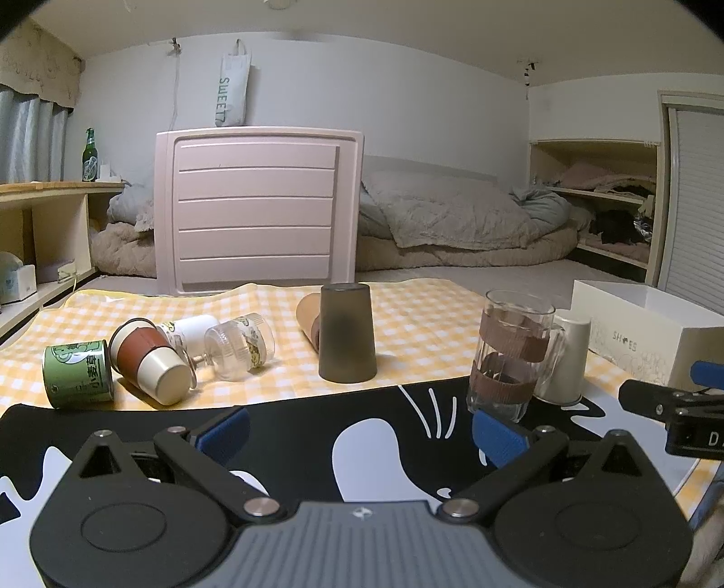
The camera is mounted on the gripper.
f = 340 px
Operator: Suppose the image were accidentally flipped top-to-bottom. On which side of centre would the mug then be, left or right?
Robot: Right.
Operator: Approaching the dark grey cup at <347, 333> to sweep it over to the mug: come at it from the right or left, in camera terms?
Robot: Left.
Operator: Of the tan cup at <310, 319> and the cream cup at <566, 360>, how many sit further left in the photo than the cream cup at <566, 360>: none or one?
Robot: One.
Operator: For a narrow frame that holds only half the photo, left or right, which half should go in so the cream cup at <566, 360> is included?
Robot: Right.
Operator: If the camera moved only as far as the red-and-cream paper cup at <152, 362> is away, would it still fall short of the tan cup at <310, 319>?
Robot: Yes.
